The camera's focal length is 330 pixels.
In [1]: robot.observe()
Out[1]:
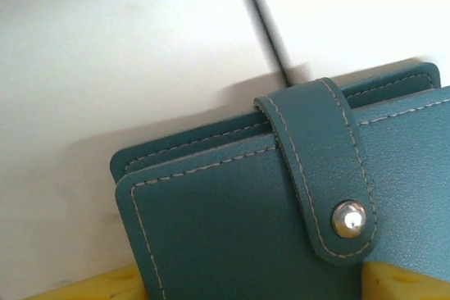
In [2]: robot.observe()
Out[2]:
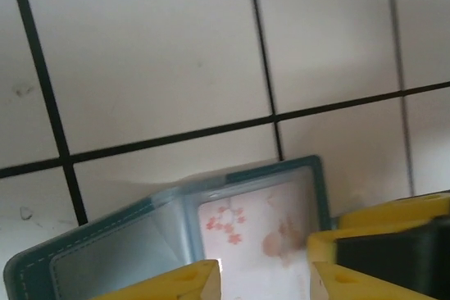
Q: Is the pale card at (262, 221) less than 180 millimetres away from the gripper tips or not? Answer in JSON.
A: {"estimate": true}
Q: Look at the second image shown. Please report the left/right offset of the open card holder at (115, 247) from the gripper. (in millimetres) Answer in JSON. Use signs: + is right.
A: {"right_mm": -63}
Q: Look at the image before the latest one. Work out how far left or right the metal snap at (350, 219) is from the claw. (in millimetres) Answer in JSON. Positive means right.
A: {"right_mm": 20}
